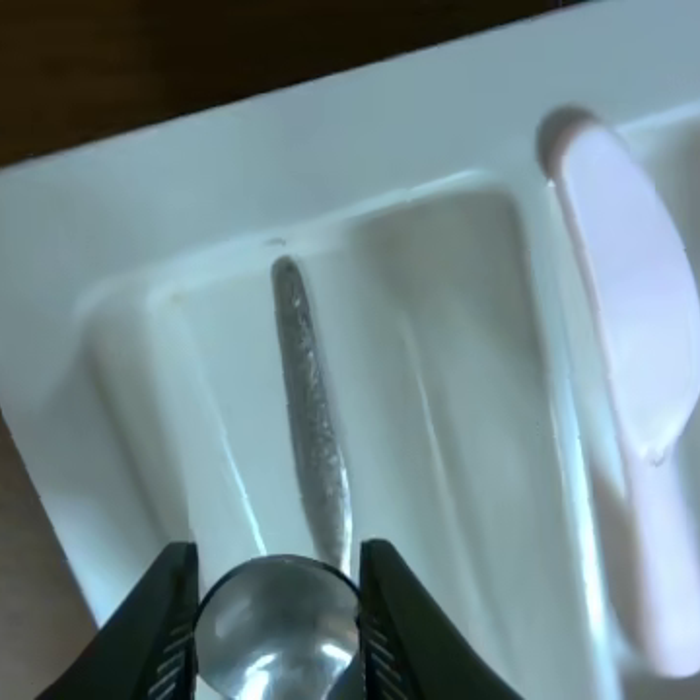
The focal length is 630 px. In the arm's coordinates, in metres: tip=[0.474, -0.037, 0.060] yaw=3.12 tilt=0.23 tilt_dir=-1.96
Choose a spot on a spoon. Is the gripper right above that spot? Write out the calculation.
Spoon: at (312, 448)
Where the gripper would land: (279, 575)
Gap right in the picture ≈ 0.013 m
Gap up in the picture ≈ -0.008 m (as if seen from straight overhead; perspective puts the point's pixel above the landing spot)
Picture right, in the arm's axes = (cos(yaw), sin(yaw)) = (cos(3.12), sin(3.12)) = (-1.000, 0.022)
Picture up, in the arm's axes = (-sin(yaw), cos(yaw)) = (-0.022, -1.000)
Move = gap right × picture right + gap up × picture up = 0.013 × (-1.000, 0.022) + (-0.008) × (-0.022, -1.000) = (-0.013, 0.008) m
New position = tip + move = (0.474, -0.037) + (-0.013, 0.008) = (0.461, -0.029) m
Length of the move = √((-0.013)² + 0.008²) = 0.015 m
Lined up (within 0.02 m)? 0.015 < 0.02, so yes
